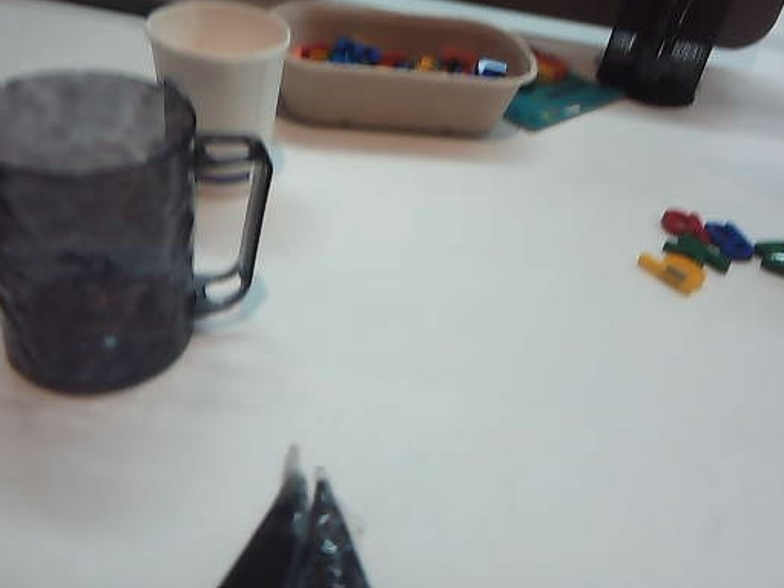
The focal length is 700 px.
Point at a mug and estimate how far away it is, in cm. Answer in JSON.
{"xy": [95, 212], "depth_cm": 22.1}
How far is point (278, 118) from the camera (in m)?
0.473
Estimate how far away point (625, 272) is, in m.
0.381
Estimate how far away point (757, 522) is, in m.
0.261
